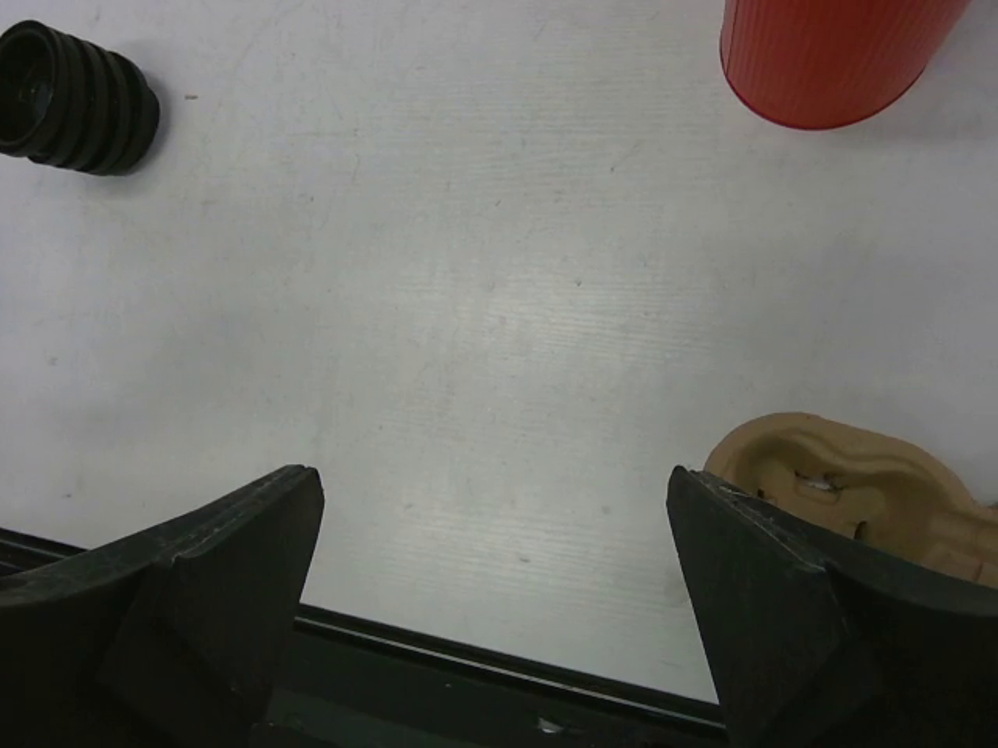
Question: Would the gripper have to move left or right to meet the pulp carrier at pixel [849, 477]?
a) left
b) right
Answer: b) right

Question: How far away along the pointing direction is the pulp carrier at pixel [849, 477] from the gripper fingertips?
a) 1.3in
b) 0.8in
c) 0.5in
d) 2.2in
Answer: d) 2.2in

